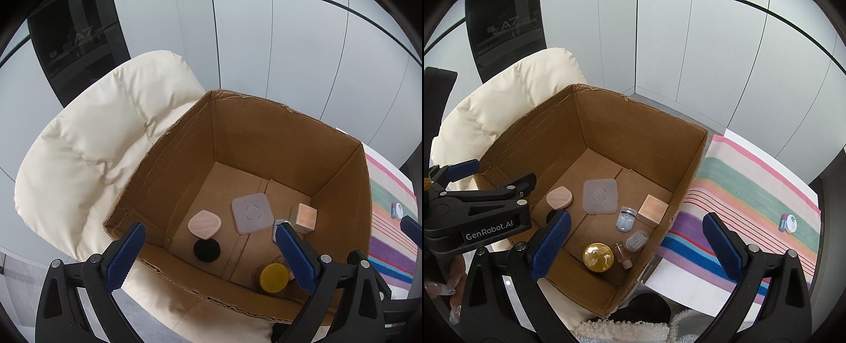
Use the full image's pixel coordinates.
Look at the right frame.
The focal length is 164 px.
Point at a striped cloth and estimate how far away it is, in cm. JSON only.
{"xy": [754, 190], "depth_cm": 36.6}
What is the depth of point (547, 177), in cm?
37.5
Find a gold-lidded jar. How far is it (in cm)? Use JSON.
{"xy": [598, 257], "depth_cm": 25.5}
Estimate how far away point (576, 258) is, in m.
0.300
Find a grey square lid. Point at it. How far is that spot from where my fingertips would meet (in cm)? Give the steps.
Where the fingertips would meet: pixel (637, 211), depth ≈ 12.9 cm
Grey square lid: pixel (600, 196), depth ≈ 35.9 cm
Forward = object depth − fingertip depth = 35.9 − 12.9 = 23.0 cm
Right of the fingertips ≈ -8.2 cm
Down from the fingertips ≈ 3.0 cm
Straight-line distance = √(forward² + right² + down²) = √(23.0² + (-8.2)² + 3.0²) = 24.6 cm
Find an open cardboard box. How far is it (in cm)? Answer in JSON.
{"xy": [635, 127], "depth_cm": 30.8}
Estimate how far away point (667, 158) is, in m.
0.320
